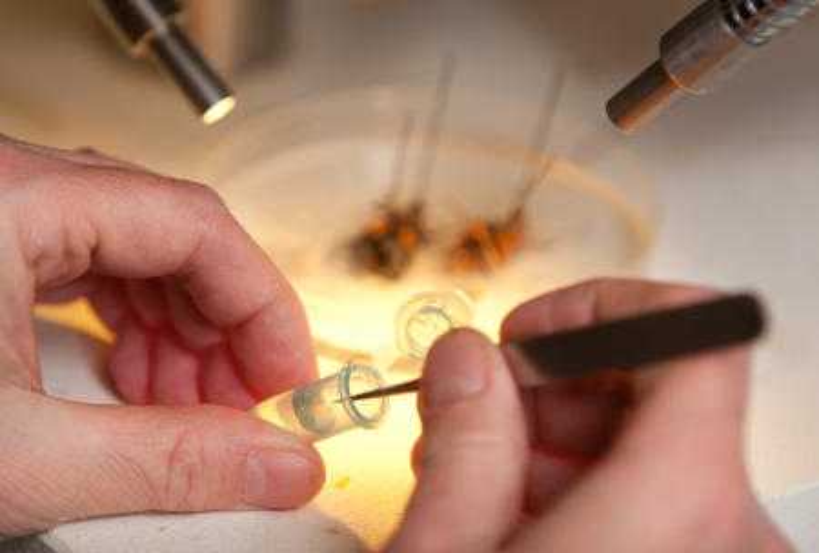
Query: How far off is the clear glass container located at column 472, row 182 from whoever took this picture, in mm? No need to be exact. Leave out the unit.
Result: 309
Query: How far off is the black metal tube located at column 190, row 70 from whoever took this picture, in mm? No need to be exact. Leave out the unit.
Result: 246
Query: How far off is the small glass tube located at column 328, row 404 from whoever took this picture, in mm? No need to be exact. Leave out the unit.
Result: 218
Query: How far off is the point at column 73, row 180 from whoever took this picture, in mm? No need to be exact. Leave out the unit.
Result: 212
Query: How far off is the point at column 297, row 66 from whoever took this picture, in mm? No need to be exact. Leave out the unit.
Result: 337
